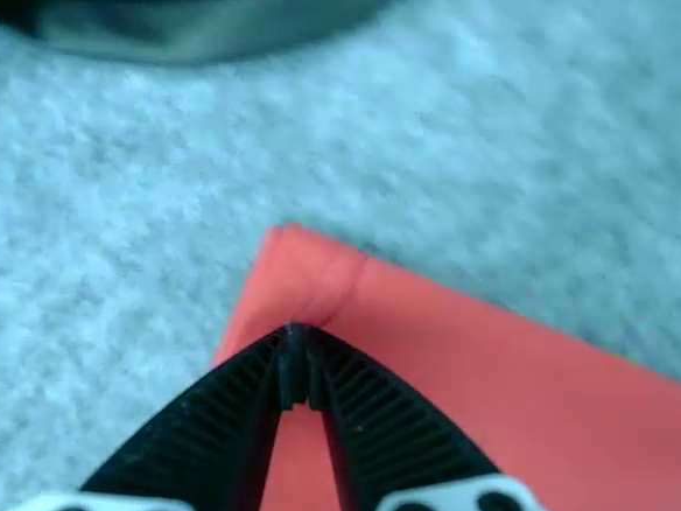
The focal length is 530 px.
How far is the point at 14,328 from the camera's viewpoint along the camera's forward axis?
0.395ft

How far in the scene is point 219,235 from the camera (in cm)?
11.7

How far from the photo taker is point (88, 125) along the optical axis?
0.11 meters

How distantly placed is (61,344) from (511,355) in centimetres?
10.5

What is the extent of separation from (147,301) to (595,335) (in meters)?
0.11

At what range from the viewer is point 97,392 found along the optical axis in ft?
0.41

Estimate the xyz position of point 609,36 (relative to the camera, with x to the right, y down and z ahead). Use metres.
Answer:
(0.055, -0.045, 0.112)

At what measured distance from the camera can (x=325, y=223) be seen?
118 mm

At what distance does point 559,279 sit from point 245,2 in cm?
9.1

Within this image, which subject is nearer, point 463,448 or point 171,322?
point 463,448

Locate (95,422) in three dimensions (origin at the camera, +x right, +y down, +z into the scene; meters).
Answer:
(-0.059, 0.040, 0.127)

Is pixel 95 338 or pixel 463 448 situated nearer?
pixel 463 448

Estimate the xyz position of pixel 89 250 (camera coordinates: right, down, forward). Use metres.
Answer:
(-0.055, -0.001, 0.115)

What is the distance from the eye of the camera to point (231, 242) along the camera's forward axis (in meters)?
0.12

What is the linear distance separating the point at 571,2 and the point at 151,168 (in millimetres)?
93

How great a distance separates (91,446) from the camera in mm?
128

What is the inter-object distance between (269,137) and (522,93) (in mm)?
54

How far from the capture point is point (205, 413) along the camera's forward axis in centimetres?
9.6

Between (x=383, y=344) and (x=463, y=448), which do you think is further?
(x=383, y=344)

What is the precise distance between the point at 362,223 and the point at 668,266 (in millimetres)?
73

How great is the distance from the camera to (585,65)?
113mm
